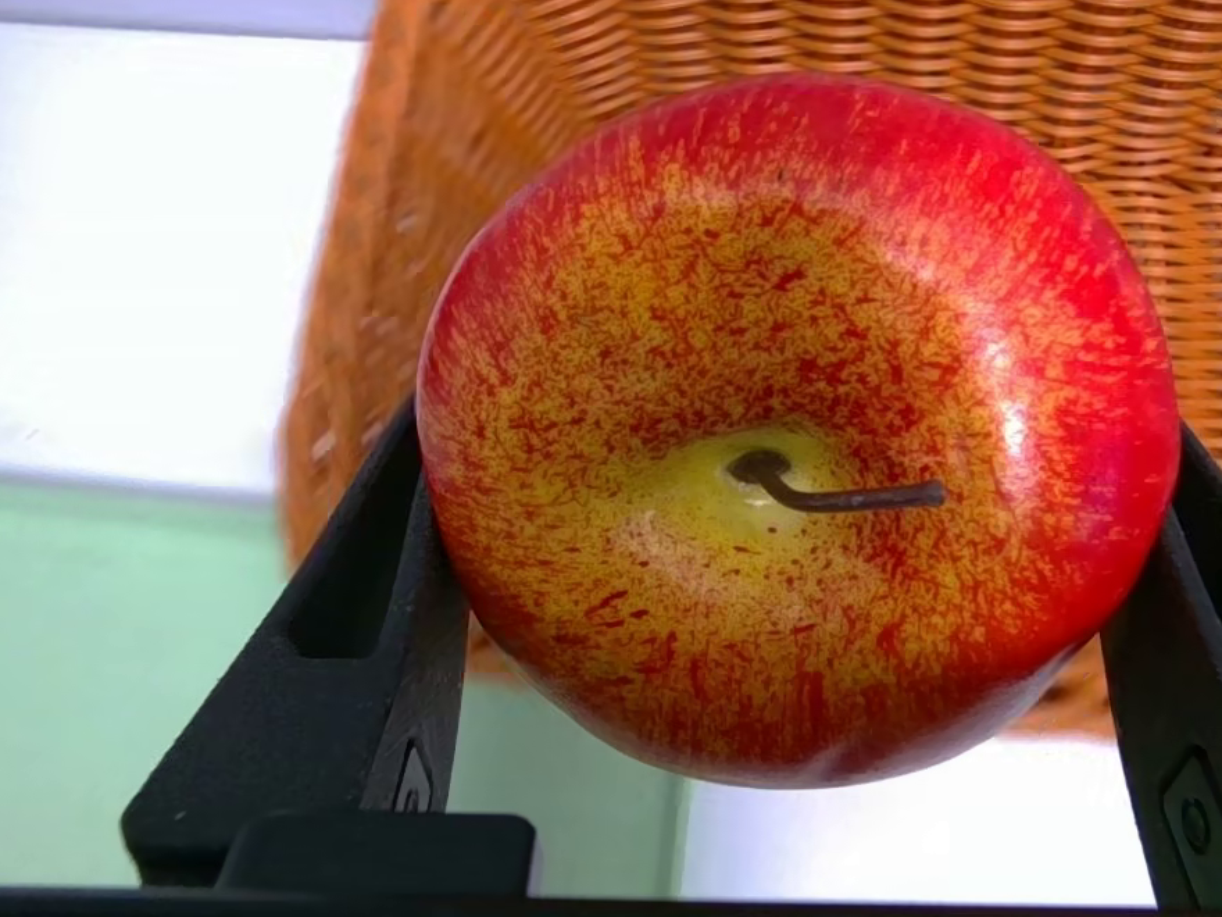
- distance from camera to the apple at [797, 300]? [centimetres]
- 7.6 cm
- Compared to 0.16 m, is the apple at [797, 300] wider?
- No
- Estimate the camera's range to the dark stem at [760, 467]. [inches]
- 3.2 in
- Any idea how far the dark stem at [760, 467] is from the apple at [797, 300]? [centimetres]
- 1.6 cm
